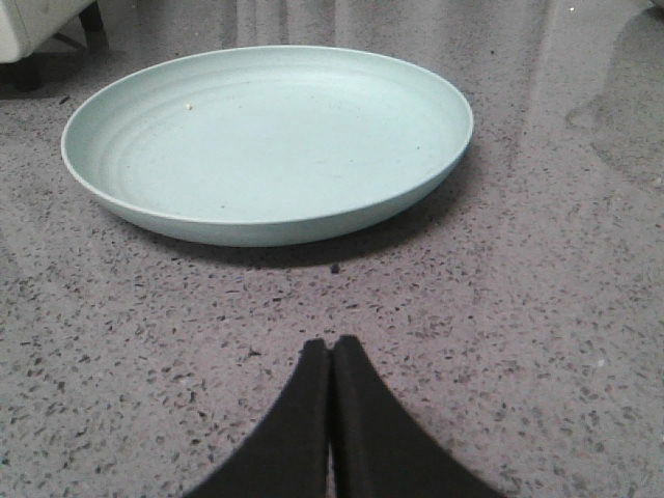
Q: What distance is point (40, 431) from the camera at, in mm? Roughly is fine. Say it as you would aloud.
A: one hundred forty-eight millimetres
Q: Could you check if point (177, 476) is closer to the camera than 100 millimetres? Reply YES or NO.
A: NO
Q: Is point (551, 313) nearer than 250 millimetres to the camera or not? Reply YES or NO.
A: YES
